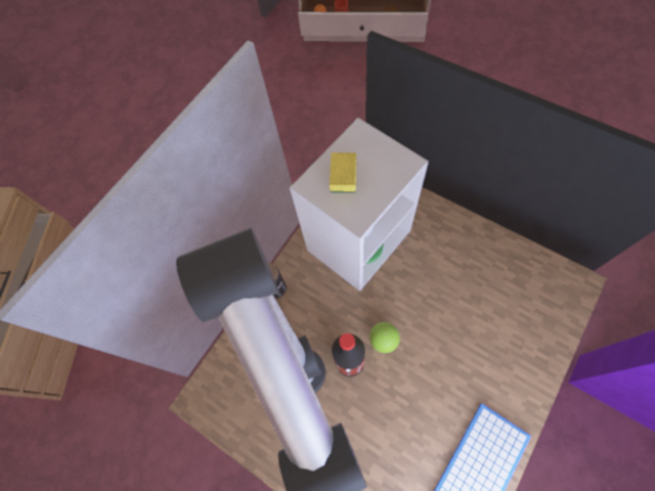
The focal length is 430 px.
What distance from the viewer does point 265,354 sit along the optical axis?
55.9 cm

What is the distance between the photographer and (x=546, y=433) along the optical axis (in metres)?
1.805

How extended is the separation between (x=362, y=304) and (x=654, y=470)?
1.505 m

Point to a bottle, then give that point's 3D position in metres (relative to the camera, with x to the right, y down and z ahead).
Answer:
(349, 354), at (0.047, 0.233, 0.924)

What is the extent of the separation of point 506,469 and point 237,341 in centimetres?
80.5

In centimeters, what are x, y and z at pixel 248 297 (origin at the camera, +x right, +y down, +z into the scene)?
(-10.0, 6.5, 54.5)

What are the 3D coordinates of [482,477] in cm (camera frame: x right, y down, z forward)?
(36.1, 53.9, 100.8)

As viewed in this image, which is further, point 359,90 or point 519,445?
point 359,90

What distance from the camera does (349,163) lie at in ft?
3.042

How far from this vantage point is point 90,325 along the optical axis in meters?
1.226

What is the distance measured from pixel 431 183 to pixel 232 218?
0.735 m

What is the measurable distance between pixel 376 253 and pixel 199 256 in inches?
29.39

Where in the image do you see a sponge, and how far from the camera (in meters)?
(343, 172), 0.919 meters

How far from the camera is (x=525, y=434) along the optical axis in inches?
40.94

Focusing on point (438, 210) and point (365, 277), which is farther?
point (438, 210)

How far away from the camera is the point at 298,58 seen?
8.906 feet

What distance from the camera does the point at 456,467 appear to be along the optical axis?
3.344ft

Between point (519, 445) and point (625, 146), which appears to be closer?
point (625, 146)

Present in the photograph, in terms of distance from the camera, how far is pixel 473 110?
1.097m
